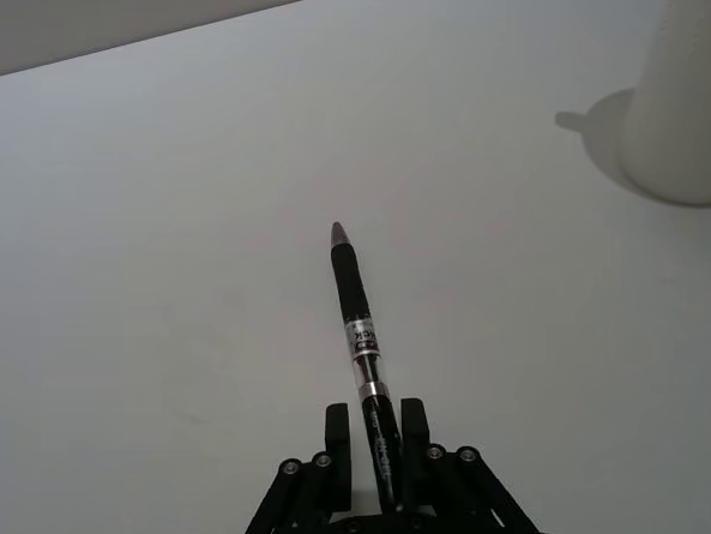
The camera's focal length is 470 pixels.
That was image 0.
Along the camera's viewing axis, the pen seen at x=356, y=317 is 20.0 cm out.
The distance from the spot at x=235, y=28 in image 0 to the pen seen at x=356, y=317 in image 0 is 25.9 cm.
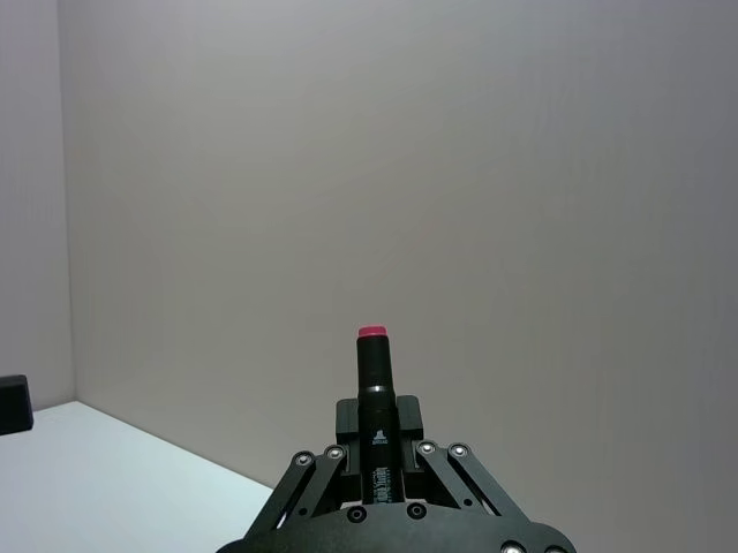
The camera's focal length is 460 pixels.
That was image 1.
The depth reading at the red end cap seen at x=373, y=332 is 16.6 cm.
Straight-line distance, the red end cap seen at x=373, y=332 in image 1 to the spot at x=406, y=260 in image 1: 26.2 cm.
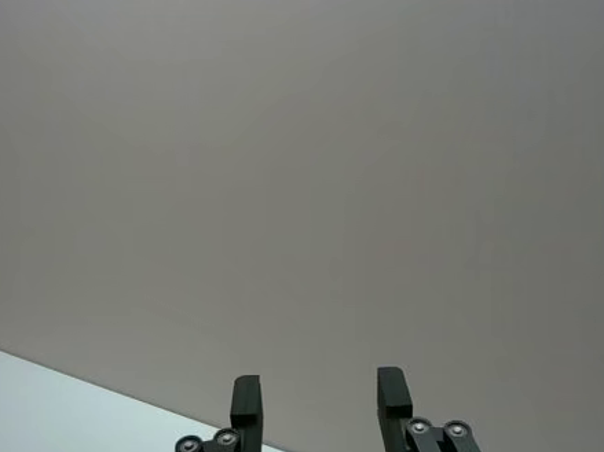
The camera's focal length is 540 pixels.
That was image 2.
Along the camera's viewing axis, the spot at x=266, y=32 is 46.8 cm out.
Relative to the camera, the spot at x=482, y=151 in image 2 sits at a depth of 39.4 cm.
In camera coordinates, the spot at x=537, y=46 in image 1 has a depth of 34.4 cm.
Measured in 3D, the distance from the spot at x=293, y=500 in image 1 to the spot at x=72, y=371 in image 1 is 71.7 cm.
